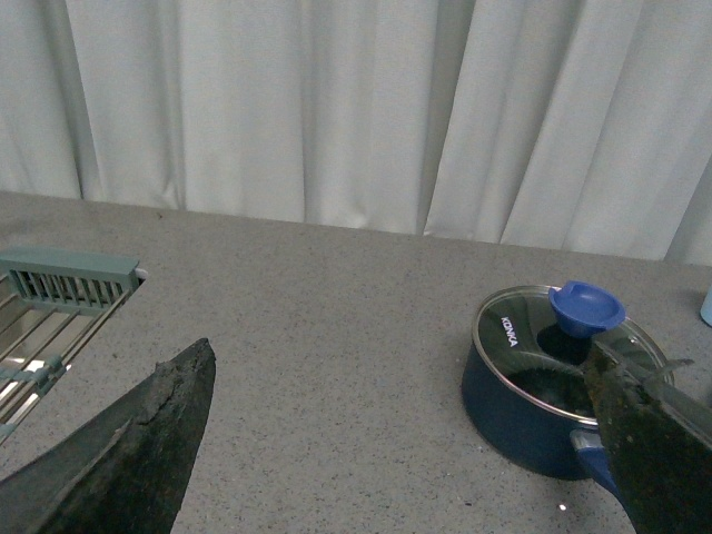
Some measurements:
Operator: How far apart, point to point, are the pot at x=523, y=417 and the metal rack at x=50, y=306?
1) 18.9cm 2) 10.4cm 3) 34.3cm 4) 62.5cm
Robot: 4) 62.5cm
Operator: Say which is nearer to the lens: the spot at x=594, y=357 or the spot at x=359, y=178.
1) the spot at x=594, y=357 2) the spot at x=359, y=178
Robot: 1) the spot at x=594, y=357
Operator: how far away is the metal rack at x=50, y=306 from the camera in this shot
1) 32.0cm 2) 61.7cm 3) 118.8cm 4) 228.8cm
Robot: 2) 61.7cm
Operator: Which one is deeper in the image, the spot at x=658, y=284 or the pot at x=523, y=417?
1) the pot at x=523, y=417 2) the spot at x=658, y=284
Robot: 2) the spot at x=658, y=284
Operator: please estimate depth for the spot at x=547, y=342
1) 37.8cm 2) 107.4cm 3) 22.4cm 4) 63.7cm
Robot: 1) 37.8cm
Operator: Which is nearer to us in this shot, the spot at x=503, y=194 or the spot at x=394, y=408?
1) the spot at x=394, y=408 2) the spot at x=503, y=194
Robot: 1) the spot at x=394, y=408
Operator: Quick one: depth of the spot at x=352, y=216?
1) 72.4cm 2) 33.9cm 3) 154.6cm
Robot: 1) 72.4cm
